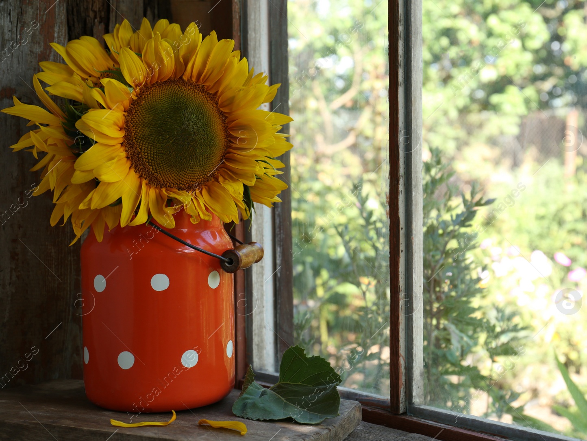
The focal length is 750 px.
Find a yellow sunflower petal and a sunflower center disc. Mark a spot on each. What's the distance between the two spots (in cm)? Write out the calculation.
Yellow sunflower petal: at (130, 197), depth ≈ 69.3 cm
Sunflower center disc: at (175, 134), depth ≈ 69.5 cm
Difference in the image plane ≈ 7.1 cm
Depth difference = 69.5 − 69.3 = 0.2 cm
Straight-line distance = √(difference in the image plane² + depth difference²) = √(7.1² + 0.2²) = 7.1 cm
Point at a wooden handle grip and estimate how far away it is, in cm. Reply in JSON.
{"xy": [242, 257], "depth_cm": 74.7}
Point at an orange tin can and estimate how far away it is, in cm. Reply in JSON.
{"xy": [157, 319], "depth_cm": 72.7}
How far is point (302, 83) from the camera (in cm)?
87.8
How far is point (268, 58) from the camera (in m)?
0.890
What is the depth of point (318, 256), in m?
0.880
